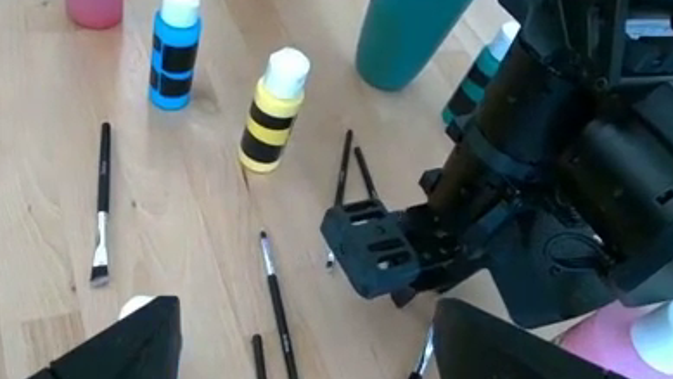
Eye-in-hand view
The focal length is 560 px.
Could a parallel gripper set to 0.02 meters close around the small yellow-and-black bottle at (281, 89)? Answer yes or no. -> no
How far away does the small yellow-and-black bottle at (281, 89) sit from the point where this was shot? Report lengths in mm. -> 372 millimeters
